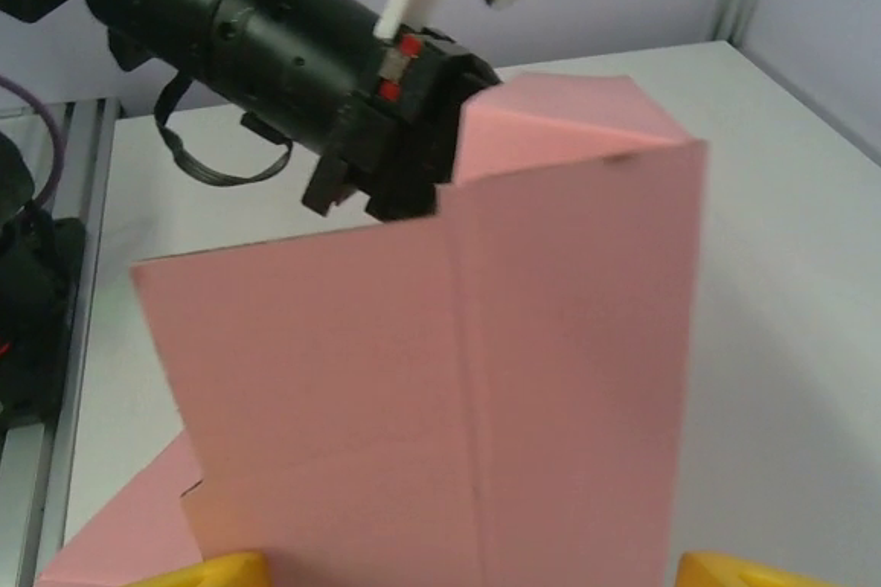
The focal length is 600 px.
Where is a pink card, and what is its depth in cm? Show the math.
Pixel: (444, 458)
Opposite edges: (196, 537), (692, 288)
Apparent size = √((692 − 196)² + (537 − 288)²) = 555 px
Actual size ≈ 9.1 cm
Distance from the camera = focal length × actual size ÷ apparent size = 600 × 9.1 ÷ 555 = 9.8 cm
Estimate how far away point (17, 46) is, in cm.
56.3
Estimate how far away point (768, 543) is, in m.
0.328
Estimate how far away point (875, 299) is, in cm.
44.4
